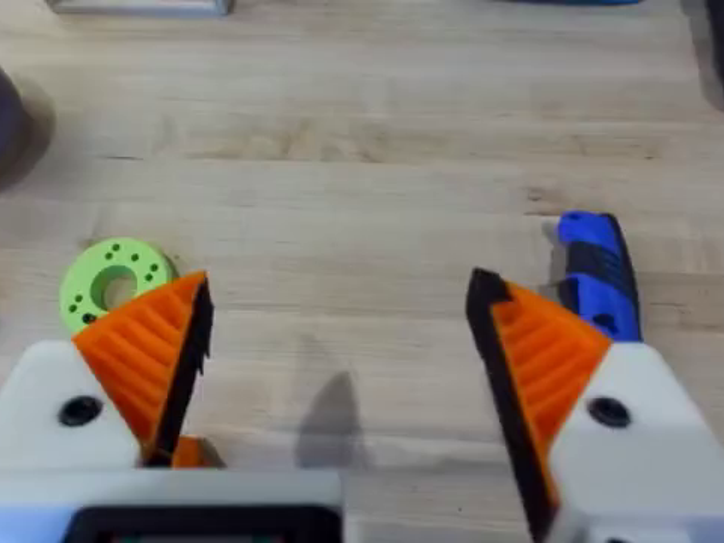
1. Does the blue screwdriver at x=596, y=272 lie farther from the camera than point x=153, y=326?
Yes
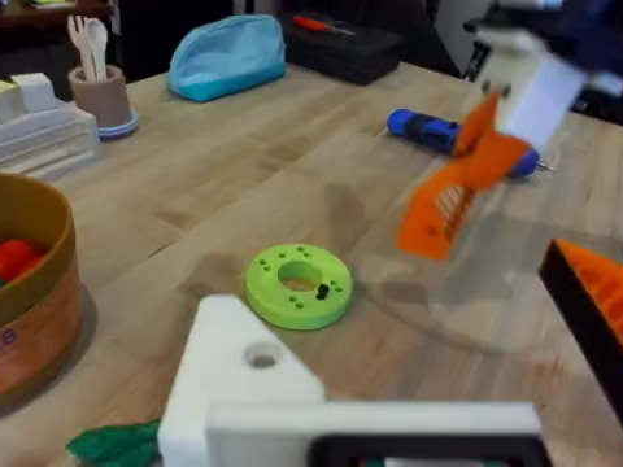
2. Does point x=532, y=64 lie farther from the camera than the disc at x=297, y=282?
No
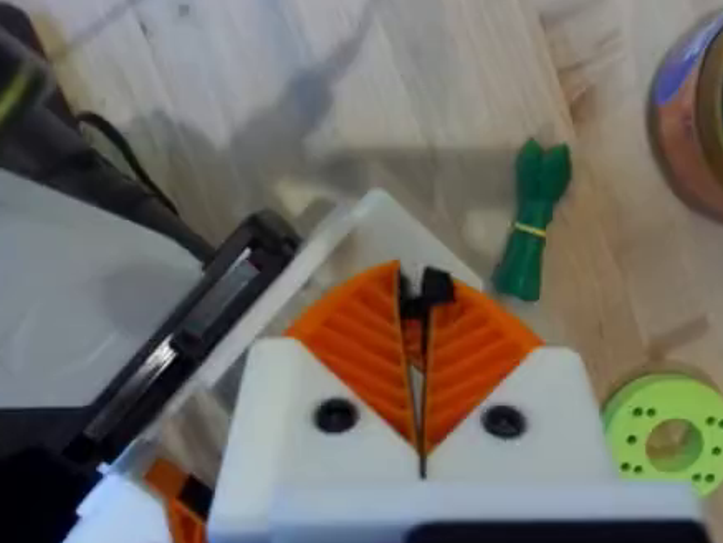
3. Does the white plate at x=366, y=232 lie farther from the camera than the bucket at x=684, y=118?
No
